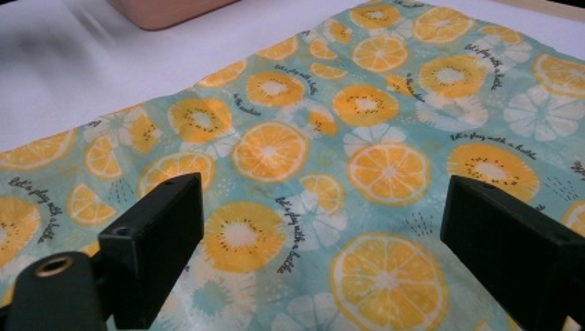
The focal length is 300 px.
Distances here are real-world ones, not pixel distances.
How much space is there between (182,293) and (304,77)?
0.18 metres

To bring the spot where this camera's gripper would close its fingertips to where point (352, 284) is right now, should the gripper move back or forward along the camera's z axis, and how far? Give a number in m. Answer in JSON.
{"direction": "forward", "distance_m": 0.029}

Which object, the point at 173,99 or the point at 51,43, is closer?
the point at 173,99

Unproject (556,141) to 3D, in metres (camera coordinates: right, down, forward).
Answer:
(0.164, -0.015, 0.184)

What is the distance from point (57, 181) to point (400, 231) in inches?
8.33

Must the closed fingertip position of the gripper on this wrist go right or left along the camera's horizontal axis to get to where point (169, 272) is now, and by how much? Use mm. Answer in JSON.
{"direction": "left", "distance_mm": 40}

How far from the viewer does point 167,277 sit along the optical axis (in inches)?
2.96

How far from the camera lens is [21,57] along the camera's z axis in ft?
1.08

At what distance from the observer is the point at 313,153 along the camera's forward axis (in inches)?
7.74

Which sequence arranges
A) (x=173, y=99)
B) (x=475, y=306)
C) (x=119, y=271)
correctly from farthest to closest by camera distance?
(x=173, y=99)
(x=475, y=306)
(x=119, y=271)

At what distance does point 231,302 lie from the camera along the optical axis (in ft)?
0.46

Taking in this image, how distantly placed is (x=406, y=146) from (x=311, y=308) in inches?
4.58

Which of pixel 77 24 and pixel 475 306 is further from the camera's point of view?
pixel 77 24

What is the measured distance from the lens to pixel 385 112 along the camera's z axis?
0.22 meters

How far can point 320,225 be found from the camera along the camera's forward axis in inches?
6.43

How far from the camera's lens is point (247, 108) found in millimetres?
233

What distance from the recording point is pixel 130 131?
21.6 cm

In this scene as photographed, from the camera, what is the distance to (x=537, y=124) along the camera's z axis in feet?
0.64

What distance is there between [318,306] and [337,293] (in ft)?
0.04

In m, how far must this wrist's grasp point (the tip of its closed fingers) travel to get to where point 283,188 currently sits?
0.07

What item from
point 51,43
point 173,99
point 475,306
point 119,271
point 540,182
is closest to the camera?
point 119,271

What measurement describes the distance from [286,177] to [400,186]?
68 millimetres

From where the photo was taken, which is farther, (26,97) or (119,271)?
(26,97)

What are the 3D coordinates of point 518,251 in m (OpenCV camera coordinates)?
(0.053, 0.020, 0.070)

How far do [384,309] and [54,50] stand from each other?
41.7 cm

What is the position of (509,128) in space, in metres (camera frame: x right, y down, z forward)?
(0.142, -0.024, 0.195)

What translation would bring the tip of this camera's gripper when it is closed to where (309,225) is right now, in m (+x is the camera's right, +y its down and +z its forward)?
(0.001, 0.026, 0.051)
